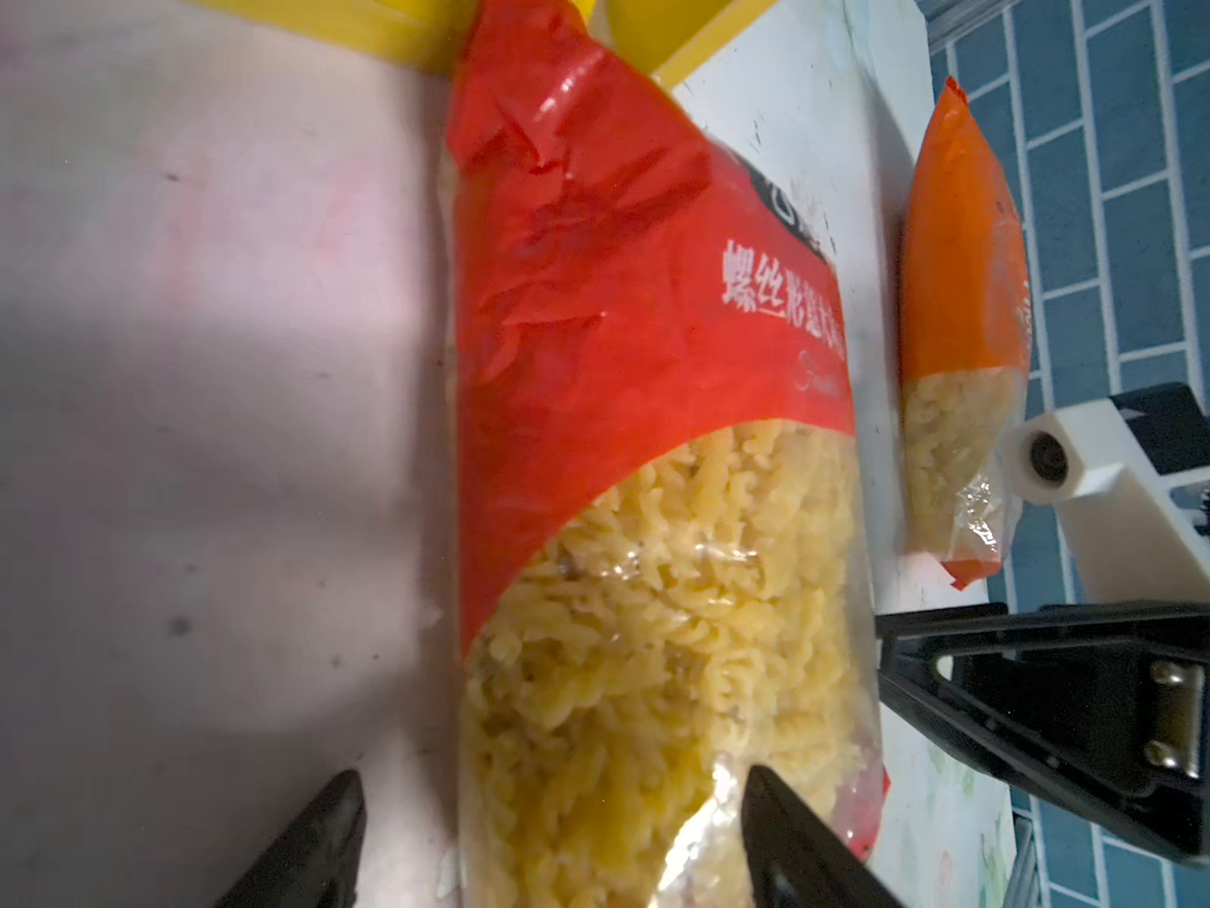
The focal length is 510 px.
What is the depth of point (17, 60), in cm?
7.5
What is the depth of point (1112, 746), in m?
0.14
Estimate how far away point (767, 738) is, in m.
0.10
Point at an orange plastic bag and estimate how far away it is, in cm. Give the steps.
Position in the image: (963, 256)
Opposite edges: (901, 333), (1031, 334)
Span in pixels = sqrt((1031 - 901)**2 + (334 - 333)**2) = 130 px
Physical span ~ 8.1 cm
Depth = focal length * physical span / span in pixels = 510 * 8.1 / 130 = 31.8 cm
